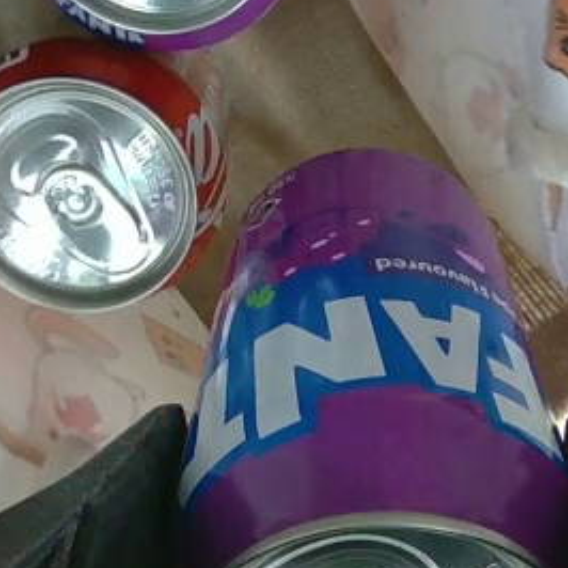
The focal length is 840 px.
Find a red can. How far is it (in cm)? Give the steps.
Location: (80, 159)
Edge pixels: (82, 41), (82, 308)
Apparent span = 308 − 41 = 267 px
True span ≈ 6.1 cm
Depth = focal length × true span ÷ apparent span = 840 × 6.1 ÷ 267 = 19.2 cm
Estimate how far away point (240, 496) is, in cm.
10.7
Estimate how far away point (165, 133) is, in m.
0.184
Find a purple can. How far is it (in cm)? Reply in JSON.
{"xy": [379, 517], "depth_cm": 9.9}
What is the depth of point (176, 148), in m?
0.187
